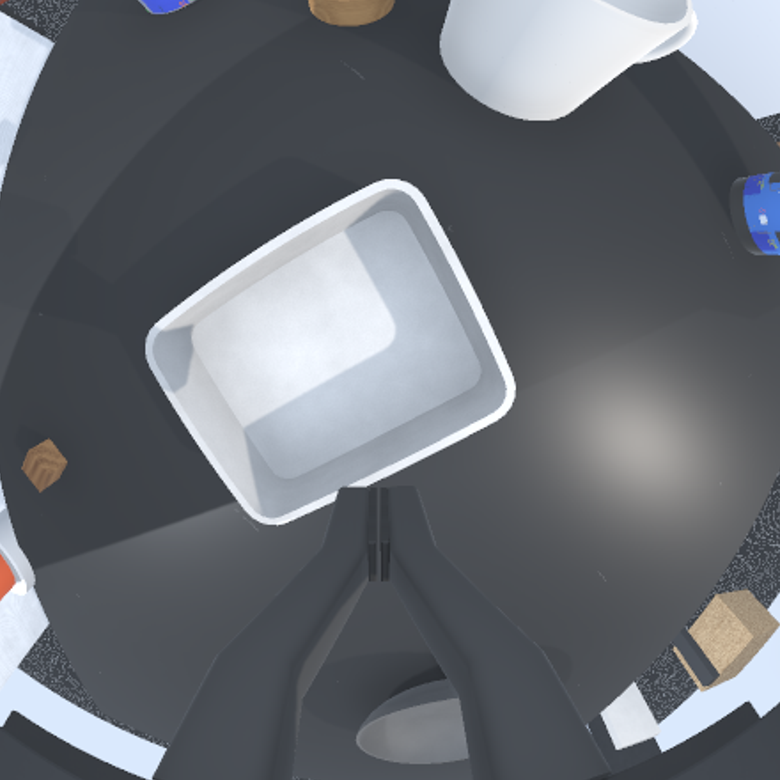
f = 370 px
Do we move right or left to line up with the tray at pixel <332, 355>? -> left
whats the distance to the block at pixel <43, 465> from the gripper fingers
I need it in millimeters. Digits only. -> 252
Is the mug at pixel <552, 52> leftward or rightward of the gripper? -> right
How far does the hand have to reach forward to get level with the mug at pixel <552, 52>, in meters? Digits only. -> 0.028
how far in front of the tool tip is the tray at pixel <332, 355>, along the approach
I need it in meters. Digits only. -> 0.090
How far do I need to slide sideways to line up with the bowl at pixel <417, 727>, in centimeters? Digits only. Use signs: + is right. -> 4.2
